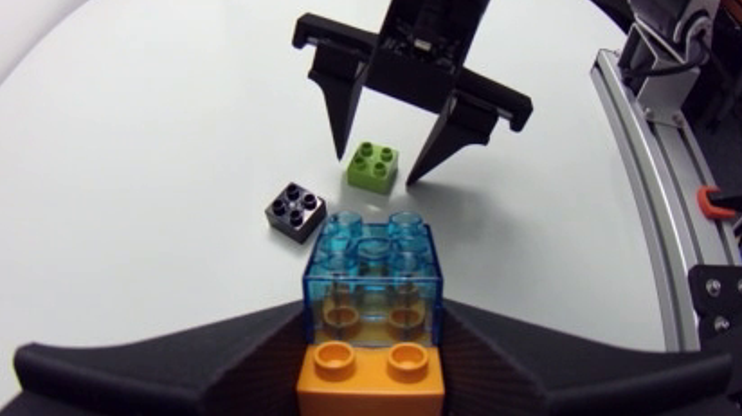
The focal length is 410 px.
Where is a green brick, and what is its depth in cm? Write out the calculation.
Pixel: (371, 171)
Edges: (351, 161), (395, 173)
Size in the image = sqrt((395 - 351)**2 + (173 - 161)**2) = 46 px
Real size ~ 3.4 cm
Distance from the camera = focal length * real size / size in the image = 410 * 3.4 / 46 = 30.3 cm
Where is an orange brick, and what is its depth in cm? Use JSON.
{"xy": [371, 389], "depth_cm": 8.2}
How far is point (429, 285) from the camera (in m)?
0.10
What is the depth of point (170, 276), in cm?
27.1
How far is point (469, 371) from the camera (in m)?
0.07
